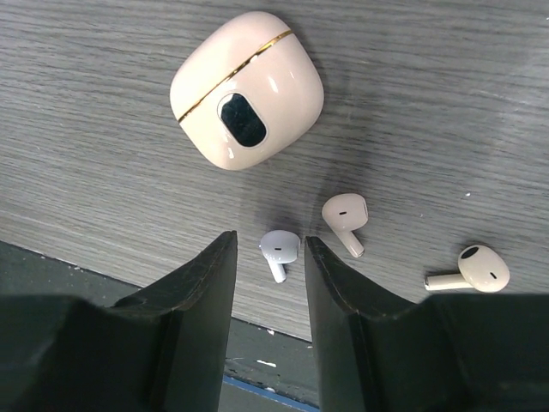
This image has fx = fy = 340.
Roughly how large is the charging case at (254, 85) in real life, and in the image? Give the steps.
Real span ≈ 5.1 cm
Edge pixels: (185, 132), (305, 51)
Apparent span = √((305 − 185)² + (132 − 51)²) = 145 px
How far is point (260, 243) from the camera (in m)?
0.154
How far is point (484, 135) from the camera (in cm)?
11.3
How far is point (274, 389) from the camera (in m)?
0.218
